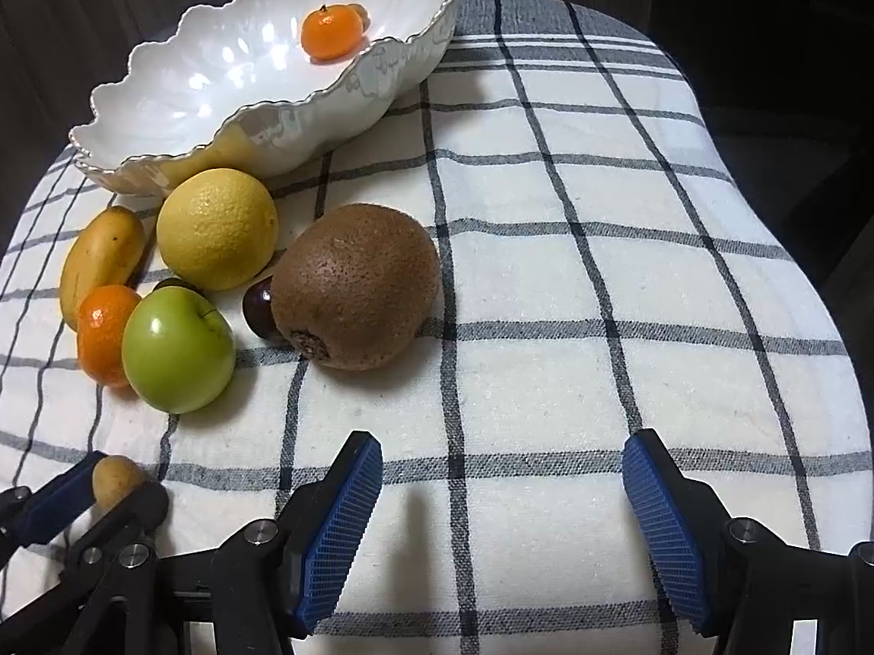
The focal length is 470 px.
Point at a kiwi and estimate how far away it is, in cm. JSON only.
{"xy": [357, 283], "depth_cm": 14.0}
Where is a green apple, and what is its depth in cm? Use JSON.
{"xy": [179, 355], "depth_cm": 13.5}
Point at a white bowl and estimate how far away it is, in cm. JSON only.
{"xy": [226, 94], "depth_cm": 29.3}
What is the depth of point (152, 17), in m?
0.572
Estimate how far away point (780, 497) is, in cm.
13.6
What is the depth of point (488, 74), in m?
0.286
